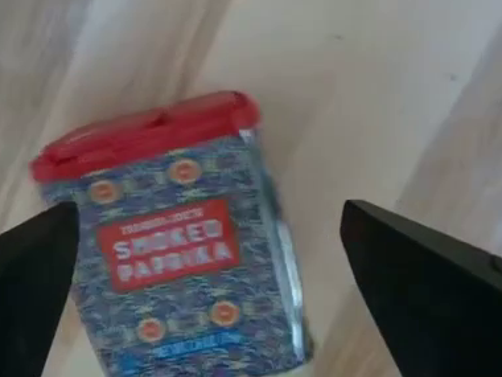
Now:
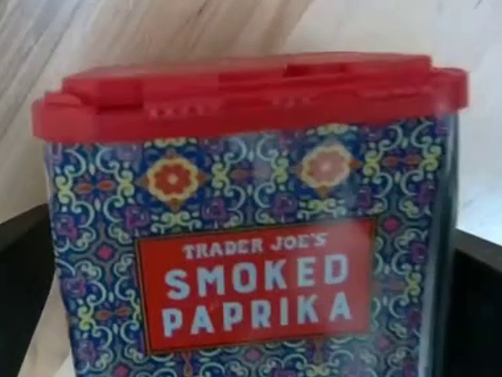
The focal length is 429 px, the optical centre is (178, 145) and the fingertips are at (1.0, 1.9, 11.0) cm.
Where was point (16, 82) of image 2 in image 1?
[24, 145]
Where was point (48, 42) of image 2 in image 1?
[39, 120]
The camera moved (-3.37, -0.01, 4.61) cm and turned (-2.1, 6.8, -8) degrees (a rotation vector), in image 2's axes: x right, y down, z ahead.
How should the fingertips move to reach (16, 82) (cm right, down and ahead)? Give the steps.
In image 1: (24, 145)
Lens distortion: small
With the camera's turn undone = (24, 145) rotated by (2.1, -6.8, 8) degrees = (-34, 103)
Disparity in x = -34 − 16 = -50 px
Pixels from centre = -34 − 178 = -212 px
Depth = (focal length × move right − pixels from centre × move ahead) / disparity = (429 × (-3.37) − (-212) × 4.61) / (-50) = (-1445.73 − (-977.32)) / (-50) = -468.41 / (-50) = 9.4 cm
Right of the camera = (x − centre x) × depth / focal length = (16 − 178) × 9.4 / 429 = -3.5 cm
Down from the camera = (y − centre y) × depth / focal length = (82 − 145) × 9.4 / 429 = -1.4 cm
From the fingertips = (right, down, depth) − fingertips = (-3.5, -1.4, 9.4) − (1.0, 1.9, 11.0) = (-4.5, -3.3, -1.6) cm
Between the fingers? no
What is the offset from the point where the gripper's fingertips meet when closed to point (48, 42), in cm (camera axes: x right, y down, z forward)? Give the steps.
In image 1: (39, 120)
Lens distortion: small
With the camera's turn undone = (39, 120) rotated by (2.1, -6.8, 8) degrees = (-14, 79)
Disparity in x = -14 − 48 = -62 px
Pixels from centre = -14 − 178 = -192 px
Depth = (focal length × move right − pixels from centre × move ahead) / disparity = (429 × (-3.37) − (-192) × 4.61) / (-62) = (-1445.73 − (-885.12)) / (-62) = -560.61 / (-62) = 9.0 cm
Right of the camera = (x − centre x) × depth / focal length = (48 − 178) × 9.0 / 429 = -2.7 cm
Down from the camera = (y − centre y) × depth / focal length = (42 − 145) × 9.0 / 429 = -2.2 cm
From the fingertips = (right, down, depth) − fingertips = (-2.7, -2.2, 9.0) − (1.0, 1.9, 11.0) = (-3.7, -4.1, -2.0) cm
Between the fingers? no
